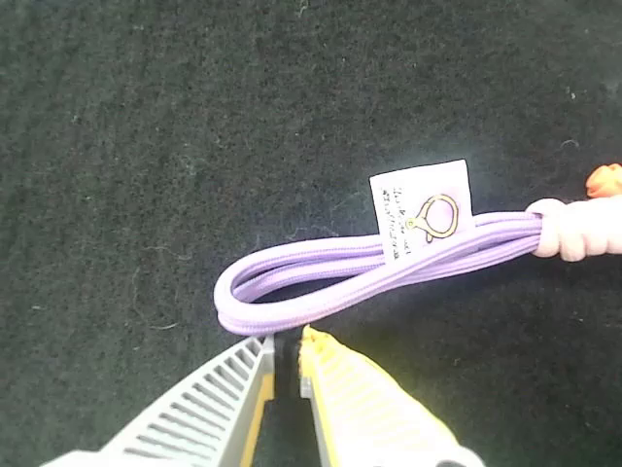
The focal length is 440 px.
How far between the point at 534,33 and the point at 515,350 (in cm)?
10.4

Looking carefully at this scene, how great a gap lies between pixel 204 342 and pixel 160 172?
0.06 m

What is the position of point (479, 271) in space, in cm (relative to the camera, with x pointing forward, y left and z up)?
(13.9, -5.6, -1.3)

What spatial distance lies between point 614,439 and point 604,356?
0.03 meters

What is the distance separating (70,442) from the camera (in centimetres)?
13.4

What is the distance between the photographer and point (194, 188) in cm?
14.3

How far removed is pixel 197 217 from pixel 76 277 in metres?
0.04

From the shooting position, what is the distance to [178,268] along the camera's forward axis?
14.0 centimetres

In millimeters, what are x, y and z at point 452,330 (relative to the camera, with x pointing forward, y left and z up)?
(137, -47, -31)

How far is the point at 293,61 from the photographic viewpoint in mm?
147

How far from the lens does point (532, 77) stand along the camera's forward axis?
5.73 inches

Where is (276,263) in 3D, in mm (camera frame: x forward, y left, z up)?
(118, 7, -9)

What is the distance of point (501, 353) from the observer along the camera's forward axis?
5.37 inches

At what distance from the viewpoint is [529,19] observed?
0.485 ft

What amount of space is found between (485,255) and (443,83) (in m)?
0.06

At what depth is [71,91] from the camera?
0.15 meters

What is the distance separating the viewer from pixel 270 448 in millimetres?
133

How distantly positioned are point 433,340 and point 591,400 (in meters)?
0.05
